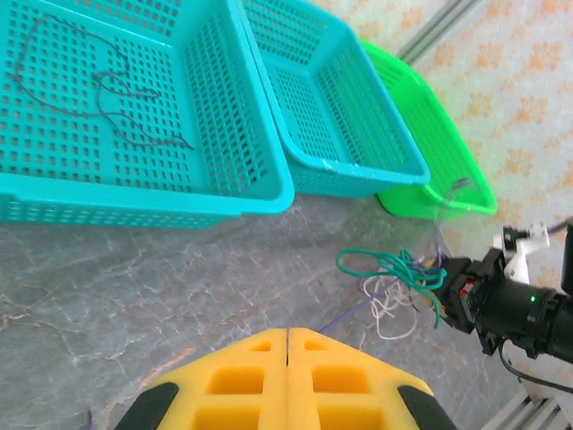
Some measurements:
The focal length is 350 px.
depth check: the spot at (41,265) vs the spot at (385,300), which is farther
spot at (385,300)

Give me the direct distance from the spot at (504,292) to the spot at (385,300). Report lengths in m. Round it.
0.17

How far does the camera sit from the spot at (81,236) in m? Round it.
0.29

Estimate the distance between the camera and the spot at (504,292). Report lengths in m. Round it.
0.33

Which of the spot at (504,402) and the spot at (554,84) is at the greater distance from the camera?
spot at (554,84)

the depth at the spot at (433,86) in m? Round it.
0.78

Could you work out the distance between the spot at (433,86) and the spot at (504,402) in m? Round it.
0.62

